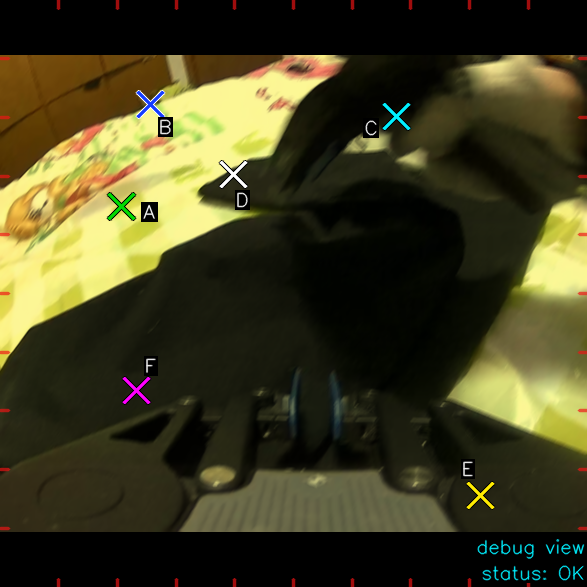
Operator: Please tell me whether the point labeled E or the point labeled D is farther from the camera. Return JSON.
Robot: {"answer": "point labeled D"}
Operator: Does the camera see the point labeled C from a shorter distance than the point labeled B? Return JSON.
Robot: {"answer": true}
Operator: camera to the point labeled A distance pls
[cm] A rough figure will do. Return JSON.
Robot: {"answer_cm": 45}
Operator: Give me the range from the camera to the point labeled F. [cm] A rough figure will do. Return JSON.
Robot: {"answer_cm": 19}
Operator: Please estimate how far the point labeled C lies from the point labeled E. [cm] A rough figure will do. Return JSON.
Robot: {"answer_cm": 16}
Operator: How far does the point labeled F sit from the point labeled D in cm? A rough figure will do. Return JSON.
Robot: {"answer_cm": 30}
